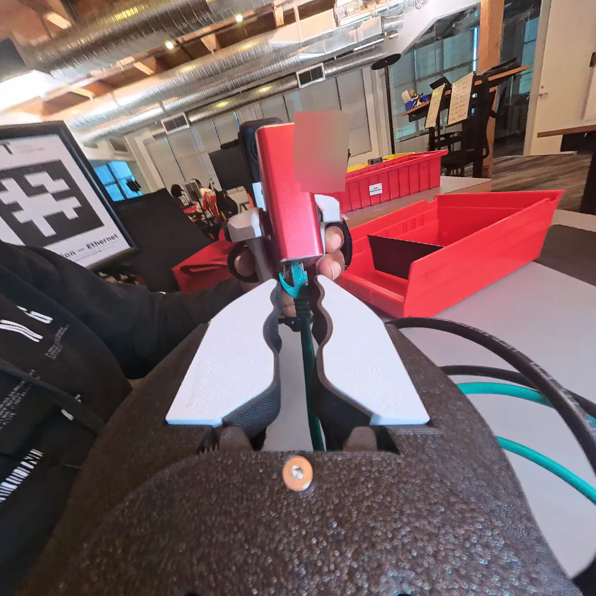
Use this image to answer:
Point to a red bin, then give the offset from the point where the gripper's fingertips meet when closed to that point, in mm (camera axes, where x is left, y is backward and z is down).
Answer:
(451,258), offset (-192, -167, -41)

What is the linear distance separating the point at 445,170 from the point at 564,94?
2.420 meters

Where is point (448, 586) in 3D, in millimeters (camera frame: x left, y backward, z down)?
(-22, -37, 43)

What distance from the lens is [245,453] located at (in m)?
0.053

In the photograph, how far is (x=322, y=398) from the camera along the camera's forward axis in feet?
0.235

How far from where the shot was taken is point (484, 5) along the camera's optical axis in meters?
3.079

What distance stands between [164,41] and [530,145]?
5.866 meters

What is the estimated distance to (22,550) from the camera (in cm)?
17.2

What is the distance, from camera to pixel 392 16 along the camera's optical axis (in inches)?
178.98

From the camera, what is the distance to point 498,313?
32.6 centimetres

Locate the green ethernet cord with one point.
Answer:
[308,354]

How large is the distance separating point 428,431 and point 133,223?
3.708 feet

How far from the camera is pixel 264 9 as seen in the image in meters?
3.766

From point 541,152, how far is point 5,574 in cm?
653.5

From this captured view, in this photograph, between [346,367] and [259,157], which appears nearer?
[346,367]

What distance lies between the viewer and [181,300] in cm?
37.9

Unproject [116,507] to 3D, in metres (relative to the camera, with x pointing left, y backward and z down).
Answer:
(0.034, -0.047, 0.039)

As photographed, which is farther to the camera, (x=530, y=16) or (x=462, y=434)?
(x=530, y=16)

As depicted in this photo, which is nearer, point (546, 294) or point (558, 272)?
point (546, 294)
